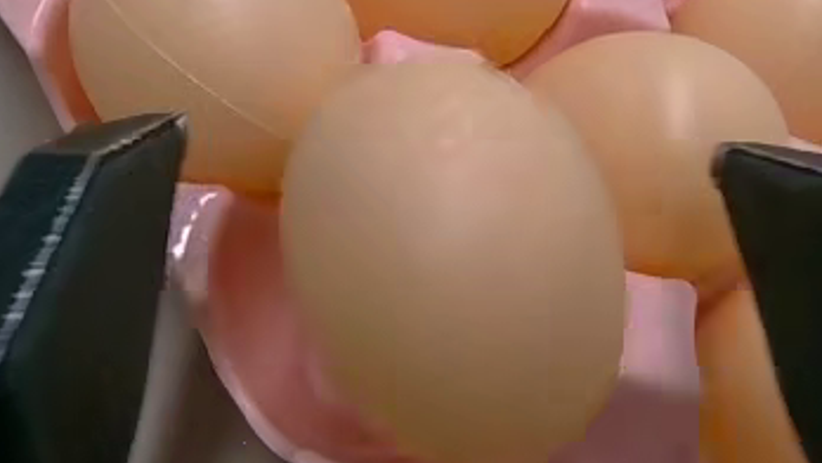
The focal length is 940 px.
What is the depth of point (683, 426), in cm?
10.8
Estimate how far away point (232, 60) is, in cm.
10.8
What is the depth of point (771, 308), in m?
0.09
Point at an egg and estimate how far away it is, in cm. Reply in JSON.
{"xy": [452, 244], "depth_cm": 8.3}
